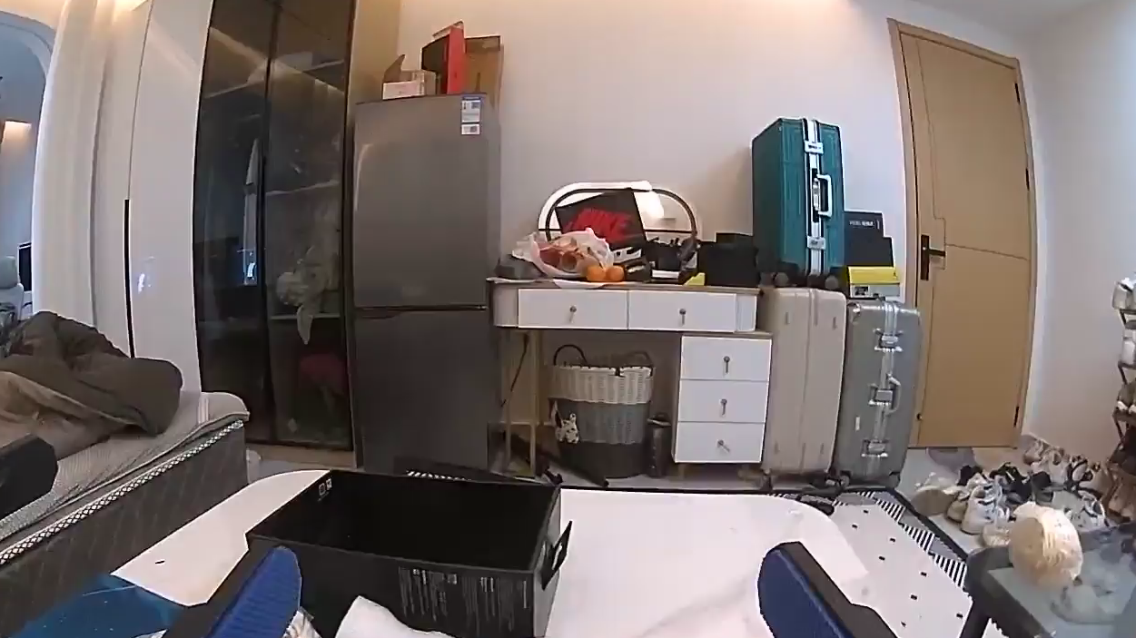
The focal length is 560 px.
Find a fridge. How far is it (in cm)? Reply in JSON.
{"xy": [425, 155], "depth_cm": 174.3}
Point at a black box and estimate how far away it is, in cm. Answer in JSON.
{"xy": [340, 527], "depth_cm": 36.7}
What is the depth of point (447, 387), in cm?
192.0
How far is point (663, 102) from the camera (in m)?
2.04
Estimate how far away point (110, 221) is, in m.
1.88
